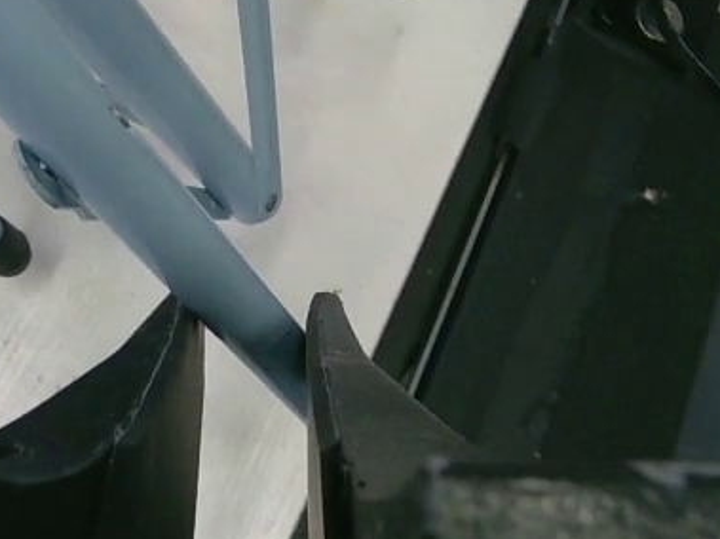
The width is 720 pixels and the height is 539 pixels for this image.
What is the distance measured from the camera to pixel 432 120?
0.388m

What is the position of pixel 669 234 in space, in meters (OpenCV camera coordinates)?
(0.166, -0.020, 0.419)

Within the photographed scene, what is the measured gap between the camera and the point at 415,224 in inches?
14.76

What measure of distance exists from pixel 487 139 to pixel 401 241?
0.077 m

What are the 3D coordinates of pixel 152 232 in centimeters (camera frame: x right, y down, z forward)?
(-3.1, -0.6, 11.1)

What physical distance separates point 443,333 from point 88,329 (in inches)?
6.60

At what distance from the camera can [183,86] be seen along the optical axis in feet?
0.614

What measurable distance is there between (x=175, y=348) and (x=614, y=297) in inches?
13.16

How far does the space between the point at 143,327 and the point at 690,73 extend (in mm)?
410

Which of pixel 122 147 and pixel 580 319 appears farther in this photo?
pixel 580 319

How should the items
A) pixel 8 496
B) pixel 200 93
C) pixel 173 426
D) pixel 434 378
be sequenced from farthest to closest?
1. pixel 434 378
2. pixel 200 93
3. pixel 173 426
4. pixel 8 496

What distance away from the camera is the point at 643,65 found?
43.3cm

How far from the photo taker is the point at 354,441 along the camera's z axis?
0.078 metres

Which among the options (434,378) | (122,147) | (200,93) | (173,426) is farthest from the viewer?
(434,378)

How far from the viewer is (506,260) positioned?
0.387m

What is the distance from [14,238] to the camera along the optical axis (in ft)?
0.907

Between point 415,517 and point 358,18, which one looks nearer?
point 415,517

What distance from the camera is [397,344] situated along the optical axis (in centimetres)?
36.5

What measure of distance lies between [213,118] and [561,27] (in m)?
0.283

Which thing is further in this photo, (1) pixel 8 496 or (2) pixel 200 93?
(2) pixel 200 93

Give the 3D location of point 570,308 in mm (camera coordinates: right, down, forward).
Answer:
(106, 19, 393)

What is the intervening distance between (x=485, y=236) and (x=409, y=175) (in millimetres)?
49

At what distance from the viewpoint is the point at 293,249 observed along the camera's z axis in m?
0.353
